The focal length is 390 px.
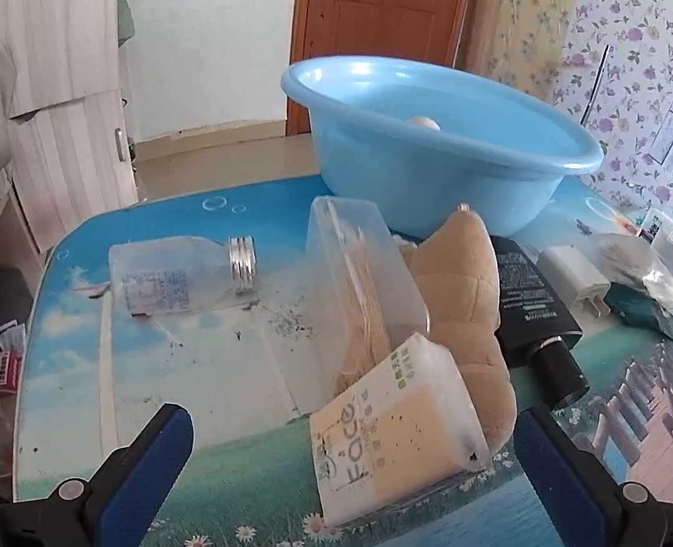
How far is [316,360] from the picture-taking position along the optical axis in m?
0.183

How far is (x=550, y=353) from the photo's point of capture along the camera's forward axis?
0.169 meters

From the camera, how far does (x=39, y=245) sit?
32.19 inches

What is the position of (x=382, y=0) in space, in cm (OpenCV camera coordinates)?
(18.9, -122.9, 139.3)

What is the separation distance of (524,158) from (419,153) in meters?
0.055

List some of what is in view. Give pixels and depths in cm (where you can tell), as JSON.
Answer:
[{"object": "clear bottle", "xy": [181, 279]}, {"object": "tissue pack", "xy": [400, 429], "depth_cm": 10.4}, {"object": "tan plush toy", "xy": [469, 304], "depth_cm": 15.1}, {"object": "light blue basin", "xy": [444, 154], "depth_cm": 18.7}]

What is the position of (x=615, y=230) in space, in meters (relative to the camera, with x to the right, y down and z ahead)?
(0.299, -0.052, 0.332)

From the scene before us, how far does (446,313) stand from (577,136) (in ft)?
0.745

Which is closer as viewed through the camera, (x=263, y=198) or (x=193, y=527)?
(x=193, y=527)

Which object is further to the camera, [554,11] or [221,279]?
[554,11]

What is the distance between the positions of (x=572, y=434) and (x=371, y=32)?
1784mm

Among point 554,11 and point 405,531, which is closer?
point 405,531

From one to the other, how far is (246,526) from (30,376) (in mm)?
144

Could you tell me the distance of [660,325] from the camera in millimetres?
215

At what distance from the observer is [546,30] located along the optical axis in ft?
4.147

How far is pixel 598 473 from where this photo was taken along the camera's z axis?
2.46 inches

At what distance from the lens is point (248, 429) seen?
0.498 feet

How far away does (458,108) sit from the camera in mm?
356
